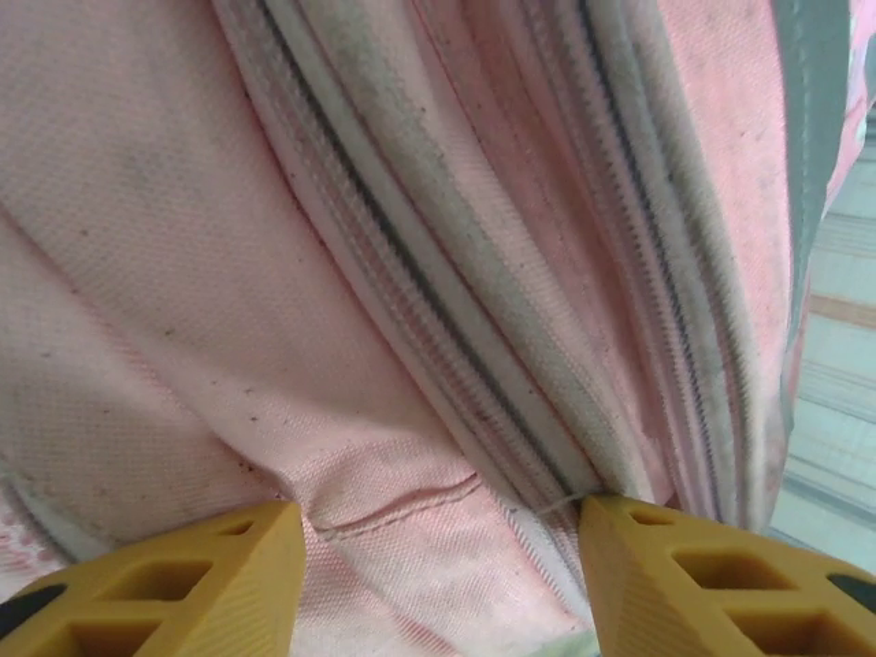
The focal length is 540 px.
- my fingertips and the white-edged zip track at (409, 279), less than 3 cm apart? Return JSON.
- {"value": false}
